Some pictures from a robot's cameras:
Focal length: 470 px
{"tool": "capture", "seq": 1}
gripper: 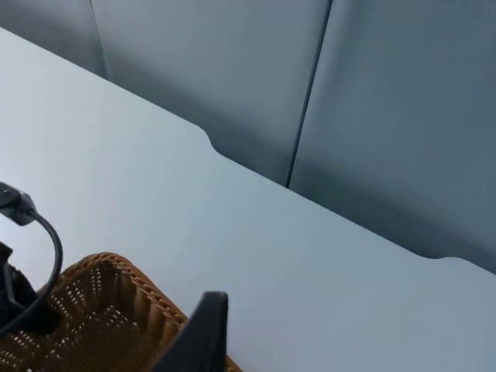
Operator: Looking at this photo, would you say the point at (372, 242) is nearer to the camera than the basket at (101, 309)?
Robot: no
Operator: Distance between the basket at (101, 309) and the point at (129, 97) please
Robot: 14.5 inches
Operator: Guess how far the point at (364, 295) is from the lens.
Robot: 24.1 inches
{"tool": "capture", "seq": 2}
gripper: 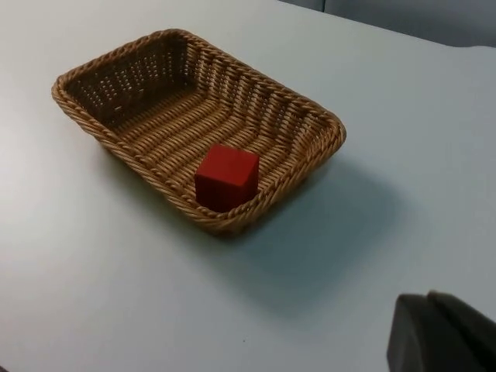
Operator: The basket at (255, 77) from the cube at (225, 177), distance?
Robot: 6.7 inches
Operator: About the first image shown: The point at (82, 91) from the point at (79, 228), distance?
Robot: 10.2 inches
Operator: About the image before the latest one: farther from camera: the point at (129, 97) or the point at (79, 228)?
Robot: the point at (129, 97)
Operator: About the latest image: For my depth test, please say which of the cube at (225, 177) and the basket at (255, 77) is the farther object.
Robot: the basket
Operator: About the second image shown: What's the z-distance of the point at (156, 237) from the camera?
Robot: 18.6 inches
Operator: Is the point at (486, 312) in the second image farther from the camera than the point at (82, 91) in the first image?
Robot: no
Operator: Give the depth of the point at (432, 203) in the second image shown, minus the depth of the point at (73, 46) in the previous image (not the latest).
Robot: -14.6 inches
